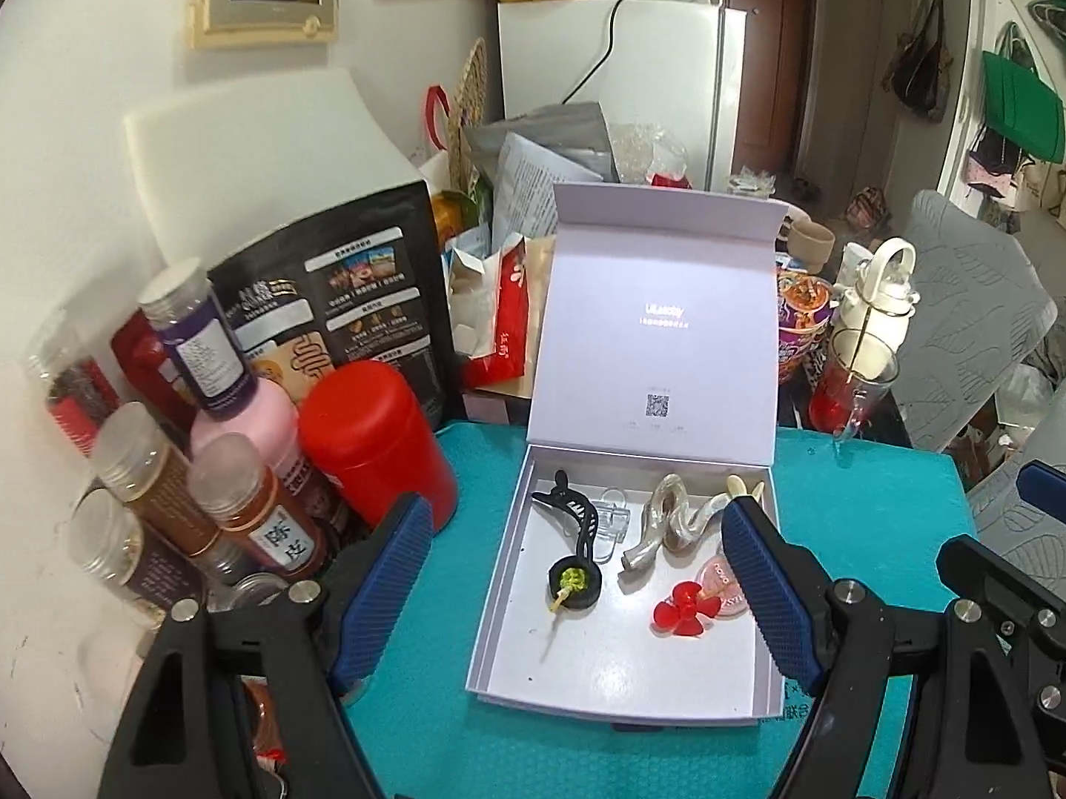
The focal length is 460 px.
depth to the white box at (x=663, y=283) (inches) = 16.4
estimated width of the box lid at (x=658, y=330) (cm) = 21.9
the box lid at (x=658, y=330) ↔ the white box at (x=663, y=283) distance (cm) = 4.8
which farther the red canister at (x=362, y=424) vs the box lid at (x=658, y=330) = box lid
